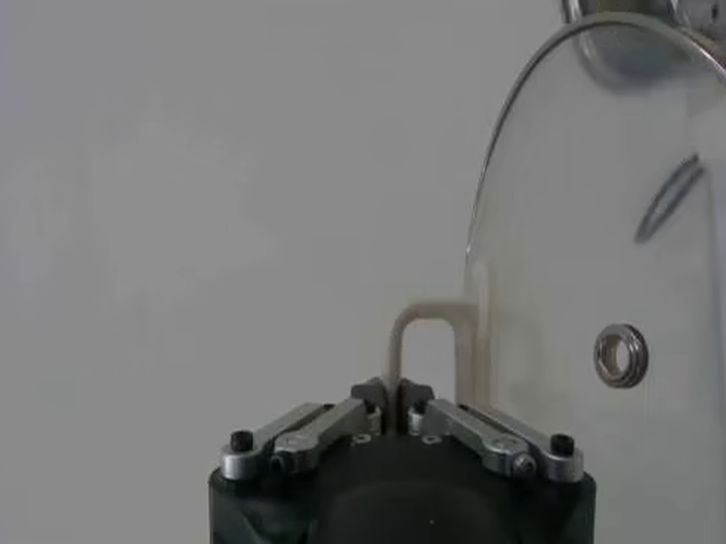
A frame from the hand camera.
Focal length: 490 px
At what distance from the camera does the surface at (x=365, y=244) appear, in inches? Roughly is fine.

About 20 in

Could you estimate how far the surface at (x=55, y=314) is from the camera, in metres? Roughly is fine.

About 0.53 m

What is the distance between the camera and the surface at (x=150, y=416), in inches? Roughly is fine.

About 21 in

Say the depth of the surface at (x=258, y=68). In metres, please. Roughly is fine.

About 0.51 m

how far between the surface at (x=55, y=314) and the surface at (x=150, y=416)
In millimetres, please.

About 153 mm

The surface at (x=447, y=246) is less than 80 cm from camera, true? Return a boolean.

True

